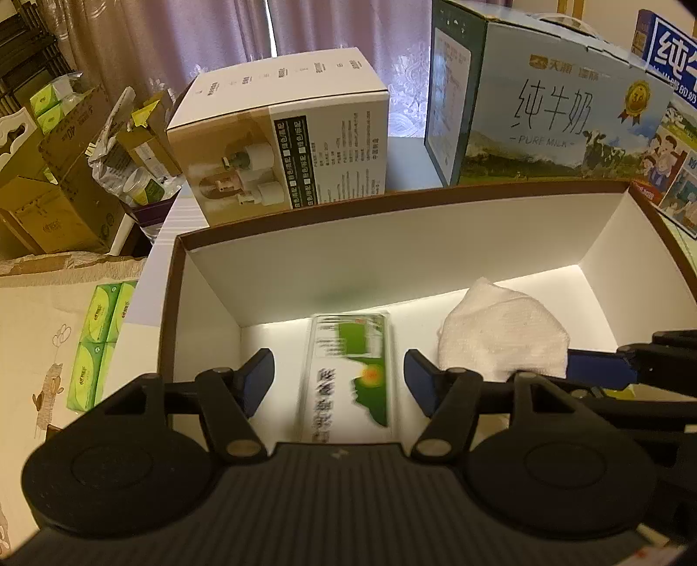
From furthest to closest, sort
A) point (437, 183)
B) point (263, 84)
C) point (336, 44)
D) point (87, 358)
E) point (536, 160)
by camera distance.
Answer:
point (336, 44), point (87, 358), point (437, 183), point (536, 160), point (263, 84)

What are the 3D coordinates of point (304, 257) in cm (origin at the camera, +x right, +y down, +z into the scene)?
(-2.2, -1.1, 20.0)

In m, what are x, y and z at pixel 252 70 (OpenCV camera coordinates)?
(-0.086, -0.203, 0.266)

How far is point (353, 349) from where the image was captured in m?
0.21

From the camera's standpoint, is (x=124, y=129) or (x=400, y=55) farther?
(x=400, y=55)

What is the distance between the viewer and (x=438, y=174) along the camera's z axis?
35.2 cm

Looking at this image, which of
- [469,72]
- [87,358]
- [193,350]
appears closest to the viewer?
[193,350]

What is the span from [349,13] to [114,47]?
0.97 metres

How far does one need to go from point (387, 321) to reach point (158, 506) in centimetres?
19.8

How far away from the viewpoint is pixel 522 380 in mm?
84

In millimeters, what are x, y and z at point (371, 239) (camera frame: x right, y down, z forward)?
(19, -23, 195)

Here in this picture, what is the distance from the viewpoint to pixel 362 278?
0.23 metres

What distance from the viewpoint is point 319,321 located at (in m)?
0.23

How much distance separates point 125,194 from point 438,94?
791 mm

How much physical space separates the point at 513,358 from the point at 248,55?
1.27 m

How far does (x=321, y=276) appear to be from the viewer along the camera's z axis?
219 millimetres

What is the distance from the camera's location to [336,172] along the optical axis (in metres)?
0.28

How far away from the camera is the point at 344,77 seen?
0.24 metres

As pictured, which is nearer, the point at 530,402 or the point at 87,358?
the point at 530,402

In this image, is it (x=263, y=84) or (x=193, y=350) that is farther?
(x=263, y=84)

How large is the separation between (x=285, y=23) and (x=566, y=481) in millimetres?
1265

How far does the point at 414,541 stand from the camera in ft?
0.12

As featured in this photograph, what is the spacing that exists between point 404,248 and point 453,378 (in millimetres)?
122
